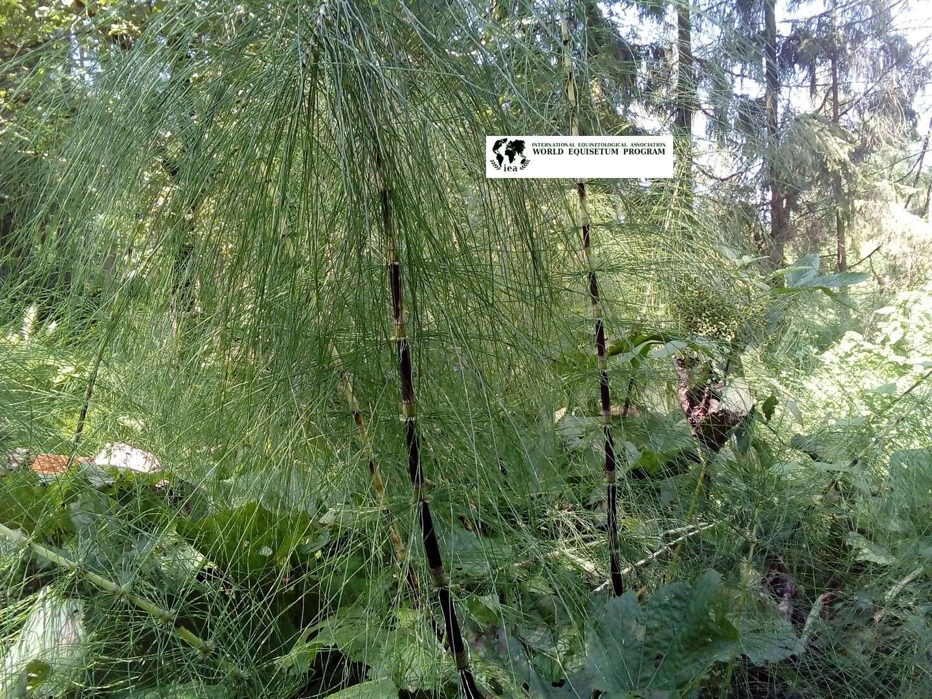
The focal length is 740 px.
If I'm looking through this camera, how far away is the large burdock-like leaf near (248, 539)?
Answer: 96.9 cm
